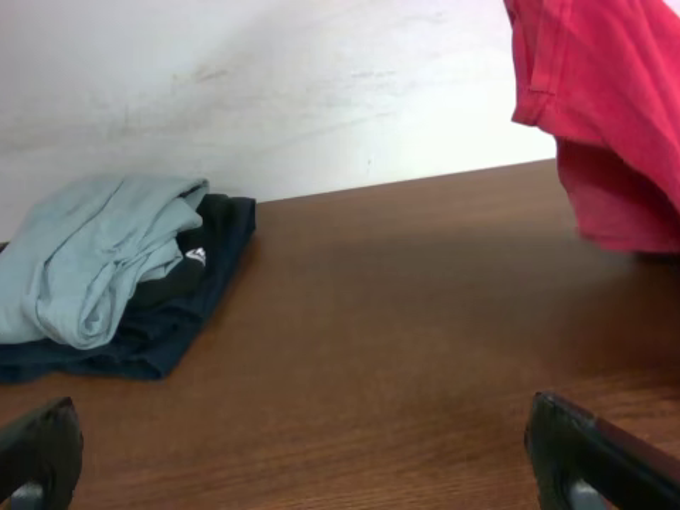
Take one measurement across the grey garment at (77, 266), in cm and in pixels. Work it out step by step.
Physical span ≈ 21.0 cm
Edges: (9, 343), (157, 176)
Span in the image = √((157 − 9)² + (343 − 176)²) = 223 px
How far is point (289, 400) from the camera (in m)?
0.320
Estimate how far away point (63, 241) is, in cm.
39.2
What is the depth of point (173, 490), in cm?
27.0
